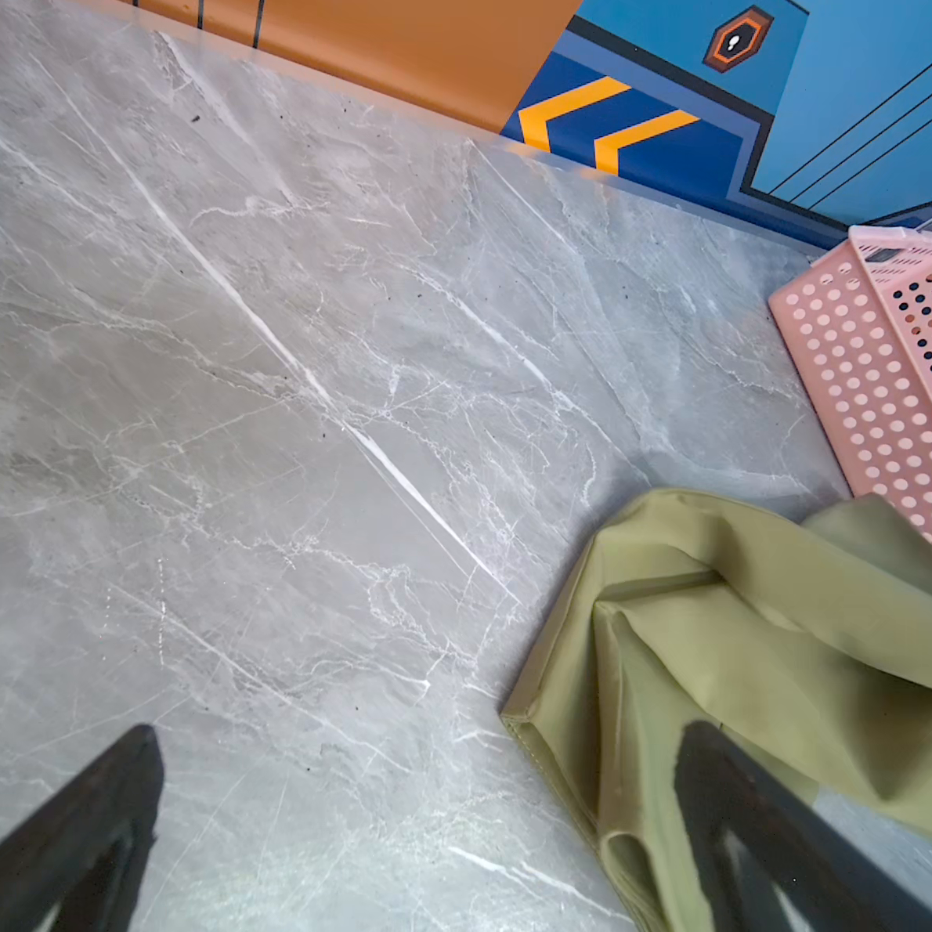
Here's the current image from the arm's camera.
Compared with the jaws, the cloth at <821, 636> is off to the right.
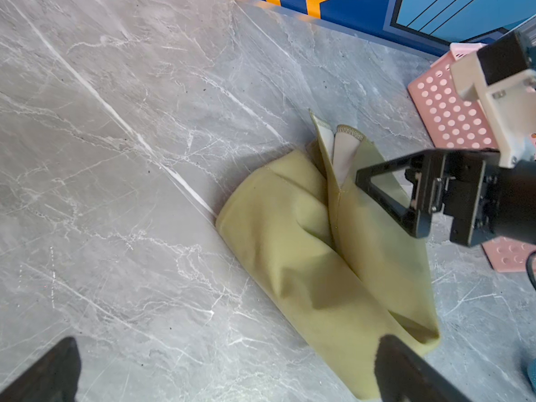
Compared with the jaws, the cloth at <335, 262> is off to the right.
